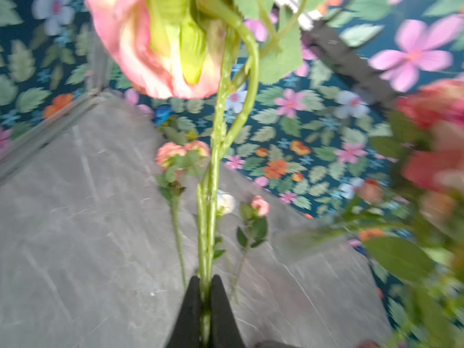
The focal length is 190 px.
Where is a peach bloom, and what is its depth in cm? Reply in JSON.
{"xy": [259, 204], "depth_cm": 56.0}
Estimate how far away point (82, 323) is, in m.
0.280
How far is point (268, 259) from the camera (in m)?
0.529
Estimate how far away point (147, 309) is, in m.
0.329
